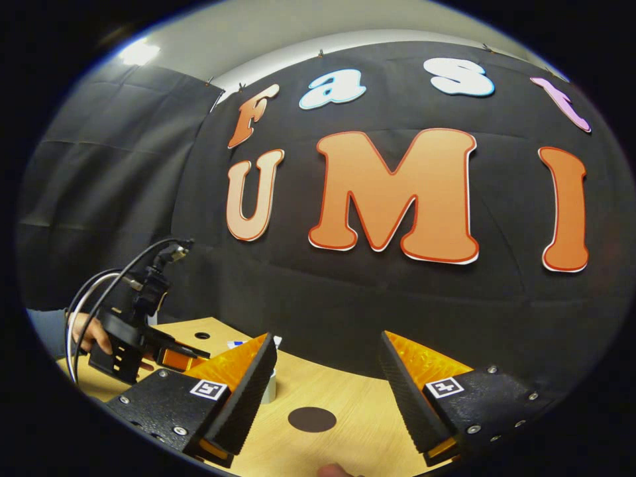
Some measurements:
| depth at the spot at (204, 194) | 79.5 cm |
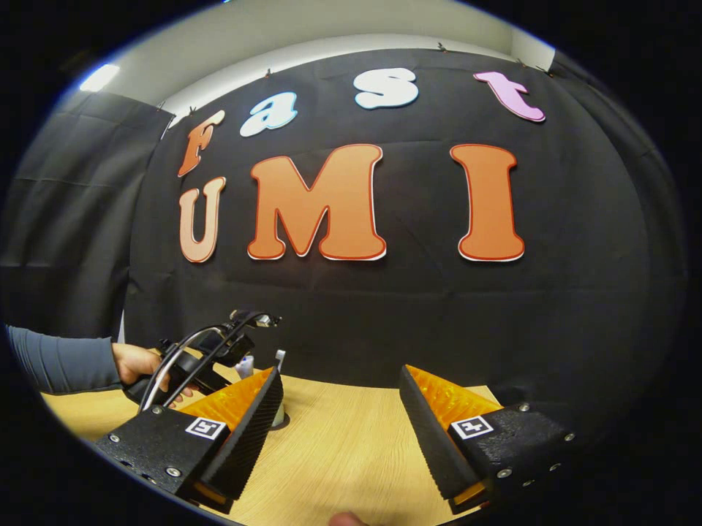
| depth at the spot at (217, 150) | 66.4 cm |
